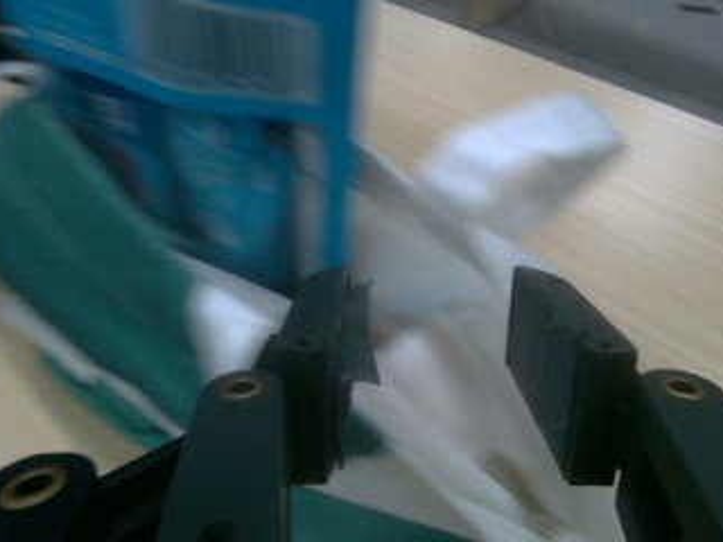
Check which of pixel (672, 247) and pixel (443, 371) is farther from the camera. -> Pixel (672, 247)
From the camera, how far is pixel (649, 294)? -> 27.1 centimetres
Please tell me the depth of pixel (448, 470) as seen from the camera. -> 20.4 centimetres
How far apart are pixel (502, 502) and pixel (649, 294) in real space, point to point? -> 15.2 centimetres
